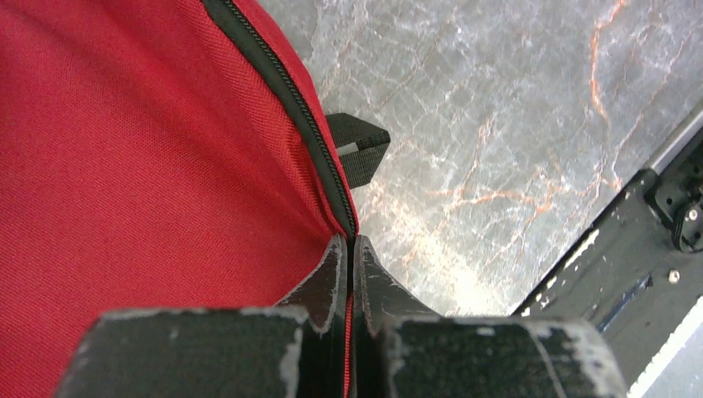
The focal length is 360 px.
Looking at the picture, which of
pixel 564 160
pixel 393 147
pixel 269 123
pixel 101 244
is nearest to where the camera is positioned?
pixel 269 123

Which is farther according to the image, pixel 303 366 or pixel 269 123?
pixel 269 123

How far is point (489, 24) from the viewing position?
29.0cm

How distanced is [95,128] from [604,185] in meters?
0.361

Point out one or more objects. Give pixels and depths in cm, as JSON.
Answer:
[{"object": "black zipper", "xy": [291, 100], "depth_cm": 12.5}, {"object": "student bag", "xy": [123, 166], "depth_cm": 16.9}]

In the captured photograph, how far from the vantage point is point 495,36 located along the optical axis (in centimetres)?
29.1

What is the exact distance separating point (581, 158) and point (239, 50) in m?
0.291

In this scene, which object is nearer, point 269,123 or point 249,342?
point 249,342

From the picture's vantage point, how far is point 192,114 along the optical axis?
6.74 inches

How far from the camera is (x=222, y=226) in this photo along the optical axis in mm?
175

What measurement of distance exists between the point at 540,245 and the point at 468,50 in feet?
0.550

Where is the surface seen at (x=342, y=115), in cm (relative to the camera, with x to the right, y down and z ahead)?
(-1.0, -6.1, 25.7)

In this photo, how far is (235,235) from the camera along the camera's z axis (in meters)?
0.176

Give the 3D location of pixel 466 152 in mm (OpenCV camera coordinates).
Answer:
(86, -38, 282)

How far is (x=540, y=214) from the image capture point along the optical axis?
0.291m

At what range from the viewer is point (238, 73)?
126 millimetres

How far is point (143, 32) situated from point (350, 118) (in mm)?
132

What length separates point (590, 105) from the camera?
0.996ft
